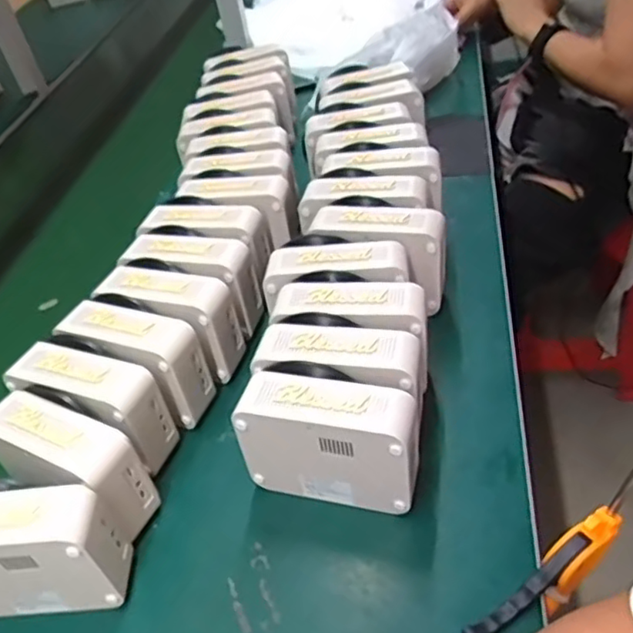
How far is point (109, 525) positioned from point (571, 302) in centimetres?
118.5

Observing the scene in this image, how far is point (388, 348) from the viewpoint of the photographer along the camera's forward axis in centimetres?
45.4

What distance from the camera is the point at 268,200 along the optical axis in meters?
0.637

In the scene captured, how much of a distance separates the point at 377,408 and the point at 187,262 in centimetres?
24.7

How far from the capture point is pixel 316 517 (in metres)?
0.467

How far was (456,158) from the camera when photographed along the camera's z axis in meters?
0.878

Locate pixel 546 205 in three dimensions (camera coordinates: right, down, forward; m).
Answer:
(0.399, -0.192, 1.105)

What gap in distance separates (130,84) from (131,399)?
1.278 meters

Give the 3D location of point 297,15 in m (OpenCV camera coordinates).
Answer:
(-0.038, -0.576, 1.225)

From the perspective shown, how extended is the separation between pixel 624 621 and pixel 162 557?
12.21 inches

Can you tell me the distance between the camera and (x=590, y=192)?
1.064 metres

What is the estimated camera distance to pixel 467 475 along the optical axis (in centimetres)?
48.3

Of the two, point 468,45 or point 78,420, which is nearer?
point 78,420

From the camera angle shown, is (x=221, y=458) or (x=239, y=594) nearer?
(x=239, y=594)

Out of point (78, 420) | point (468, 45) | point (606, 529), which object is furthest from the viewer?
point (468, 45)

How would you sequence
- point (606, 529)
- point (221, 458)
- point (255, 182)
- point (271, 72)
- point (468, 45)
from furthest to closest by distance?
point (468, 45) → point (271, 72) → point (255, 182) → point (221, 458) → point (606, 529)

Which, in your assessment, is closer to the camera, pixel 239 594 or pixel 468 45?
pixel 239 594

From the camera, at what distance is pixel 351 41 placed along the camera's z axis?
1164mm

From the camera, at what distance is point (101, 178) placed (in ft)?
3.181

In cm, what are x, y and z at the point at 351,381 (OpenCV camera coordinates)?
(2.5, 4.7, 44.3)

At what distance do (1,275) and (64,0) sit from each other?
126.5 centimetres

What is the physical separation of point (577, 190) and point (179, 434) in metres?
0.765

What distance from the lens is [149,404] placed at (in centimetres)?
48.0
